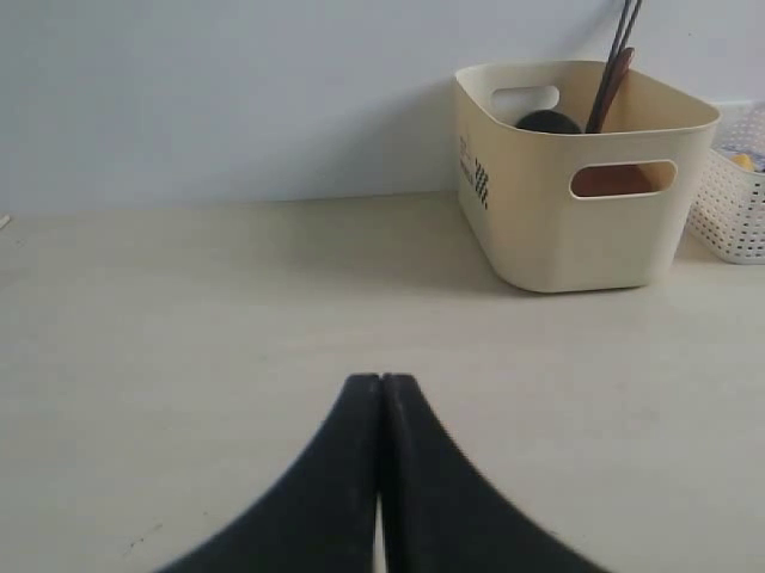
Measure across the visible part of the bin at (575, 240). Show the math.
Actual span: about 23.1 cm
Opposite edges: (458, 177), (698, 177)
Span in the image = 698 - 458 = 240 px
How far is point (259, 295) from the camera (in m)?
0.52
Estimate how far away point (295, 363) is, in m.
0.43
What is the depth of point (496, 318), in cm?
47.4
